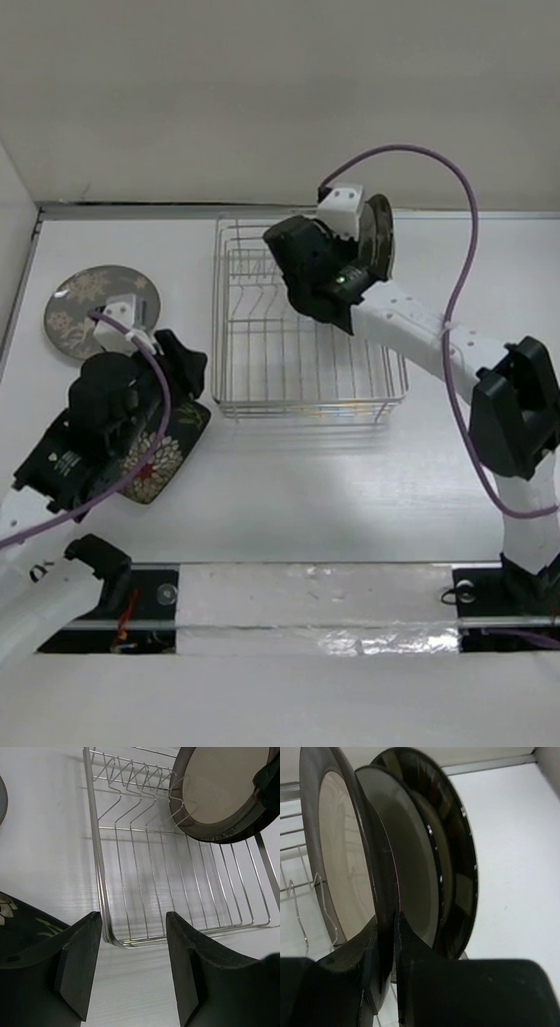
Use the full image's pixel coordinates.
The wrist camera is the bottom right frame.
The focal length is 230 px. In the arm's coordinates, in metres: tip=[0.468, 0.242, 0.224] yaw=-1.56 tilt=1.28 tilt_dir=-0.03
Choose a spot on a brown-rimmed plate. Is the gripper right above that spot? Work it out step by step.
Brown-rimmed plate: pixel (341, 863)
Where the gripper would land: (389, 918)
Gap right in the picture: about -0.041 m
Gap up in the picture: about 0.064 m
Picture right, in the arm's axes = (cos(yaw), sin(yaw)) = (cos(-1.56), sin(-1.56)) = (0.011, -1.000)
Picture up, in the arm's axes = (-sin(yaw), cos(yaw)) = (1.000, 0.011)
Move = gap right * picture right + gap up * picture up = -0.041 * (0.011, -1.000) + 0.064 * (1.000, 0.011) = (0.064, 0.042) m
New position = tip + move = (0.468, 0.242) + (0.064, 0.042) = (0.532, 0.284) m
Distance to move = sqrt(0.064^2 + 0.042^2) = 0.077 m
Lined up (within 0.02 m)? 0.077 >= 0.02, so no
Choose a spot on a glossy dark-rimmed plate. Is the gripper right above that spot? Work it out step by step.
Glossy dark-rimmed plate: pixel (458, 852)
Where the gripper would land: (389, 918)
Gap right in the picture: about 0.045 m
Gap up in the picture: about 0.044 m
Picture right, in the arm's axes = (cos(yaw), sin(yaw)) = (cos(-1.56), sin(-1.56)) = (0.011, -1.000)
Picture up, in the arm's axes = (-sin(yaw), cos(yaw)) = (1.000, 0.011)
Move = gap right * picture right + gap up * picture up = 0.045 * (0.011, -1.000) + 0.044 * (1.000, 0.011) = (0.044, -0.045) m
New position = tip + move = (0.468, 0.242) + (0.044, -0.045) = (0.512, 0.197) m
Distance to move = sqrt(0.044^2 + (-0.045)^2) = 0.063 m
Lined up (within 0.02 m)? 0.063 >= 0.02, so no
